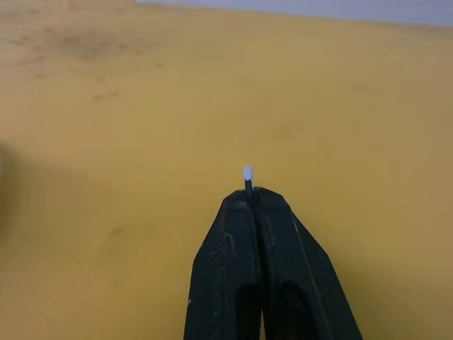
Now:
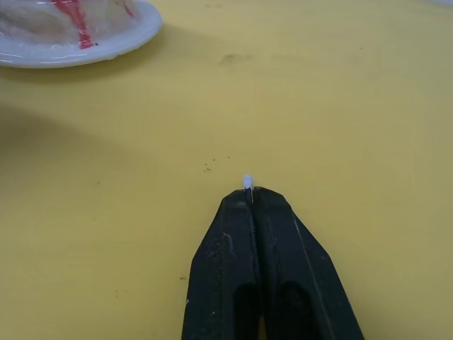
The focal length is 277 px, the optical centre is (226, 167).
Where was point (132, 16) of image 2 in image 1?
out of view
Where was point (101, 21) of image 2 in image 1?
out of view
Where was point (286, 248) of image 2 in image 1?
on the gripper
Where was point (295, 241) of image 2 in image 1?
on the gripper
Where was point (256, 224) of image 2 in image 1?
on the gripper
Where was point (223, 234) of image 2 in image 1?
on the gripper
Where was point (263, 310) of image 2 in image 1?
on the gripper
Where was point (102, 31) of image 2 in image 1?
out of view
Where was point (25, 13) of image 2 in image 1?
out of view
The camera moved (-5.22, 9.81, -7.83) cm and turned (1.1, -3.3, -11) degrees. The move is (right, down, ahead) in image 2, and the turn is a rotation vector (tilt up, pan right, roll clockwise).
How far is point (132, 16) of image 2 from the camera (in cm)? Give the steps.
Same point in image 1: out of view, so can't triangulate
Depth by eye ~ 17.9 cm
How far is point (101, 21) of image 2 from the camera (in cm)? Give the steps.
Same point in image 1: out of view, so can't triangulate
Depth by eye ~ 16.5 cm
